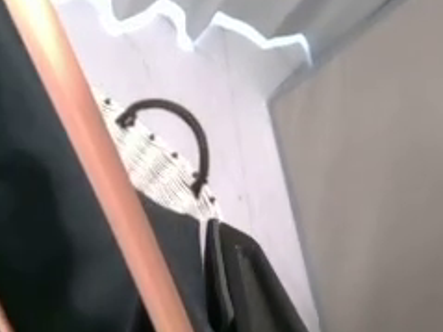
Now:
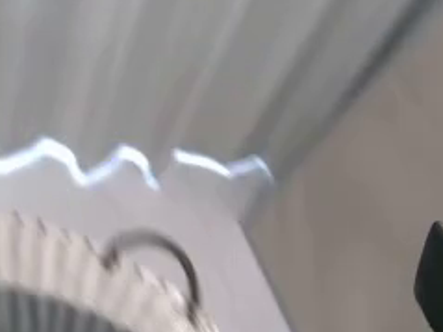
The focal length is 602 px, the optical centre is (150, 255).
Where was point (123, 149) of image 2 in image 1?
[161, 2]
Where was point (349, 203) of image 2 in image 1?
[381, 99]
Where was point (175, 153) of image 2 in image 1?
[215, 14]
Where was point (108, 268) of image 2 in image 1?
[124, 125]
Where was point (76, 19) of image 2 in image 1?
out of view
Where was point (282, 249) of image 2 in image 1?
[304, 135]
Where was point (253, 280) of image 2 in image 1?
[267, 161]
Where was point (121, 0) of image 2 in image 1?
out of view
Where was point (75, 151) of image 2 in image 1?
out of view
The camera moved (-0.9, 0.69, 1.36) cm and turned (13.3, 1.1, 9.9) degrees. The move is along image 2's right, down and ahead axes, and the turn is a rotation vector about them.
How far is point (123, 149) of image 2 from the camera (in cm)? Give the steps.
In image 1: (161, 2)
Lens distortion: small
With the camera's turn undone = (161, 2) rotated by (-13.3, -1.1, -9.9) degrees = (120, 156)
Shift in y = 156 − 149 = 7 px, too small to triangulate
Depth ≈ 161.6 cm
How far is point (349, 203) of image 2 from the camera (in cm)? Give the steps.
In image 1: (381, 99)
Lens distortion: small
With the camera's turn undone = (381, 99) rotated by (-13.3, -1.1, -9.9) degrees = (342, 208)
Shift in x = 342 − 349 = -7 px, too small to triangulate
Depth ≈ 133.4 cm
